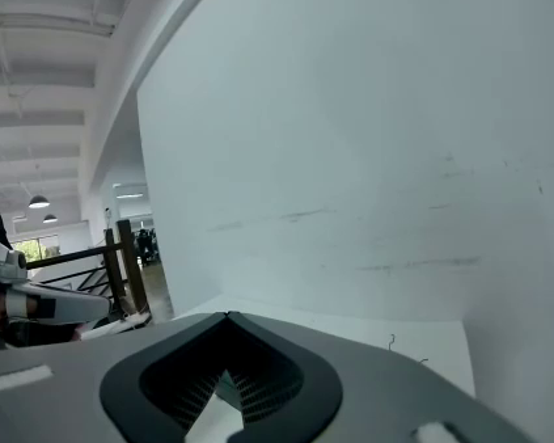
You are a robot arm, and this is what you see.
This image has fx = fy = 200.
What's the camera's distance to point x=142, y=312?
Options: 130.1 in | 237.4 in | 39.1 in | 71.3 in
71.3 in
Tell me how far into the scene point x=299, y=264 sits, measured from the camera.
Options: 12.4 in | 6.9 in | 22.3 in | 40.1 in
22.3 in
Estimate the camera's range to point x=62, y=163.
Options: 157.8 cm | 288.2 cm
288.2 cm
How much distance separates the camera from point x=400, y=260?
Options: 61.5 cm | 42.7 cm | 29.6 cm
42.7 cm
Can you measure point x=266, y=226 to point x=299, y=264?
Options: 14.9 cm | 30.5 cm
14.9 cm
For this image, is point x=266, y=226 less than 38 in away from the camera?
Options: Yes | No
Yes
